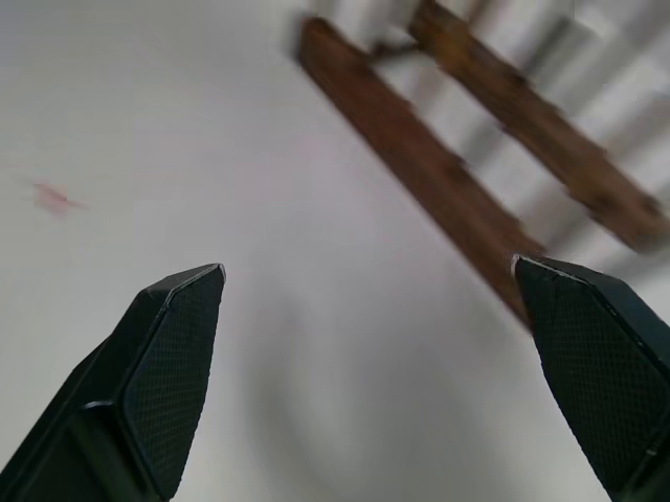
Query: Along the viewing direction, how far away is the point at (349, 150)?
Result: About 0.221 metres
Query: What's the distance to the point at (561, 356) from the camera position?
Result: About 0.083 metres
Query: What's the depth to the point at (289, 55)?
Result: About 0.245 metres
